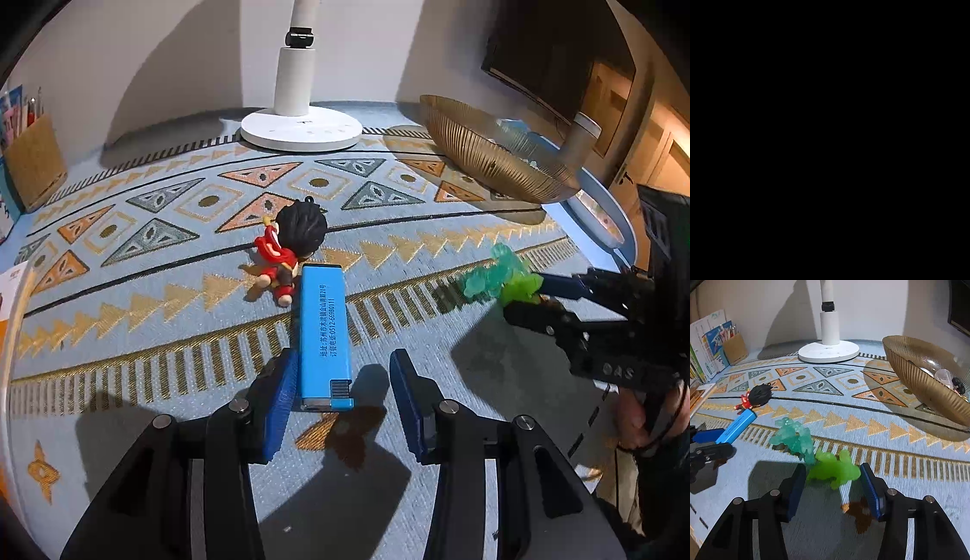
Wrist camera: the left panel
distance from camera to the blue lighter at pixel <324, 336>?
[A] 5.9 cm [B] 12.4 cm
[B] 12.4 cm
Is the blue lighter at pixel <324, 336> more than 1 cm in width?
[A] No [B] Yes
[B] Yes
